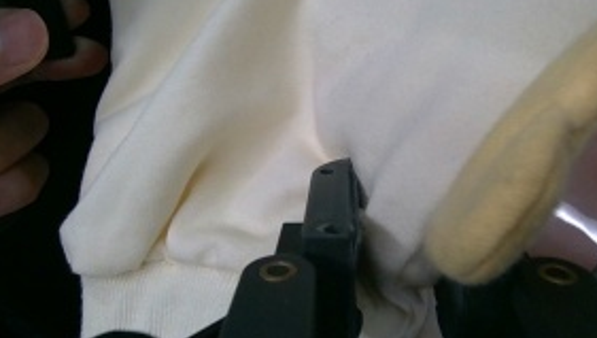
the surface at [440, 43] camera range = 7.8cm
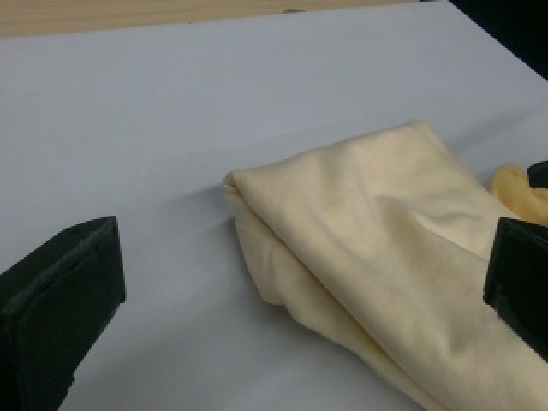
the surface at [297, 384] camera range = 16.8cm
